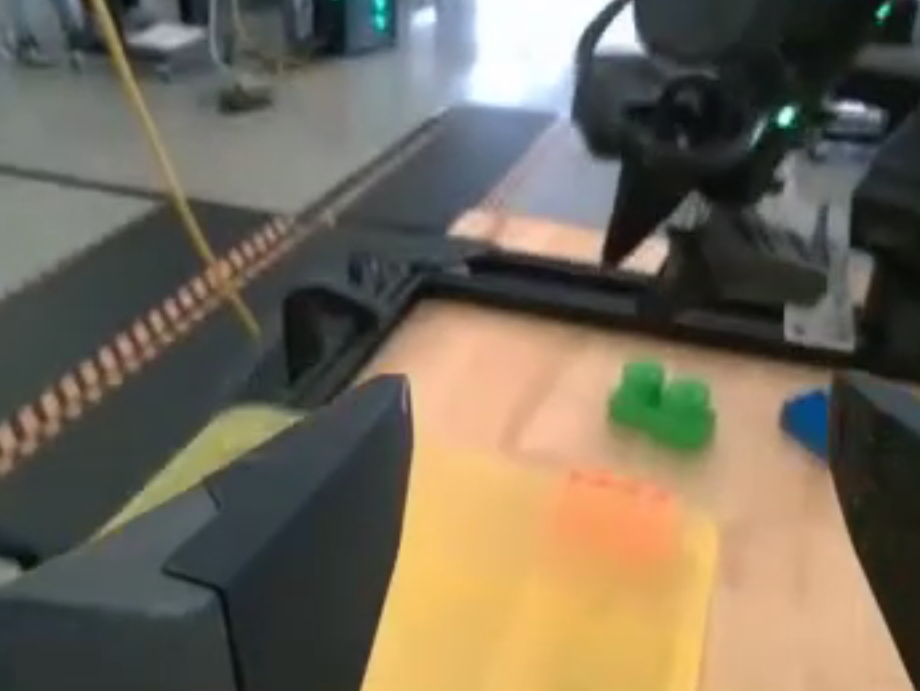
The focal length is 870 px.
fingertips to the yellow tray at (542, 625), forward component along the gripper's pointing direction only (m)? Answer in JSON. -> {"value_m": 0.233}
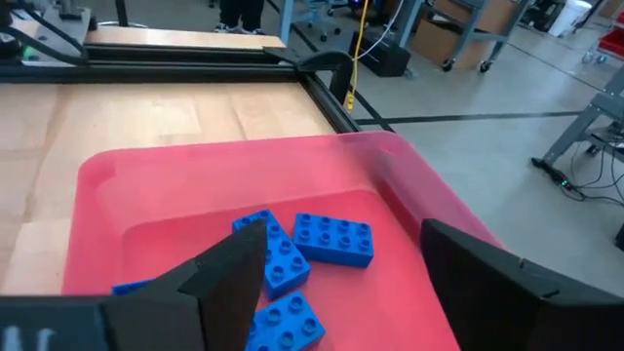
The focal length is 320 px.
fingertips to the blue studded block at (287, 268), forward component along the gripper's pointing direction only (m)? Answer in JSON. -> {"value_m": 0.085}
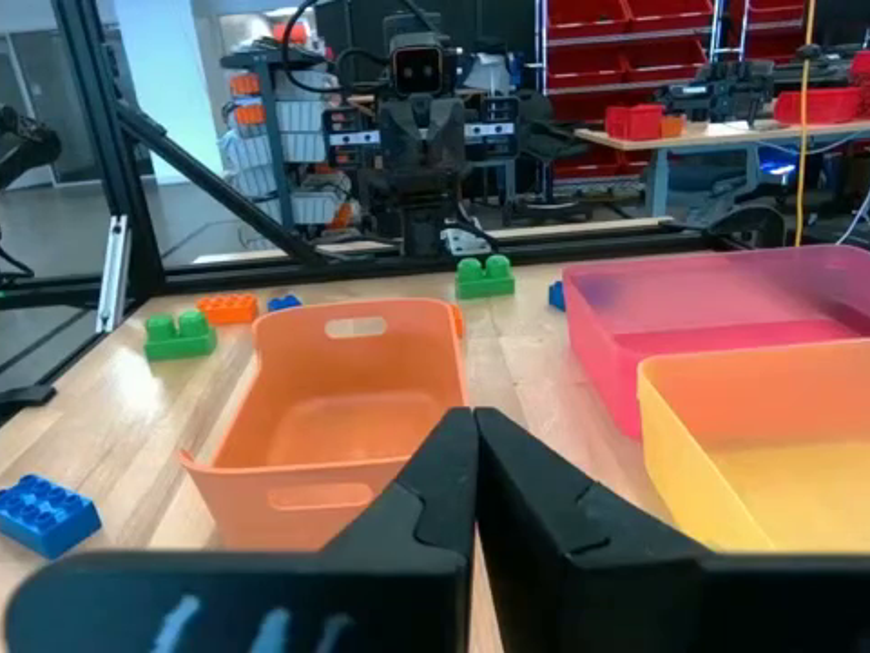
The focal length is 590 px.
fingertips to the blue block at (42, 516), forward component along the gripper's pointing direction only (m)? Answer in JSON. -> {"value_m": 0.181}
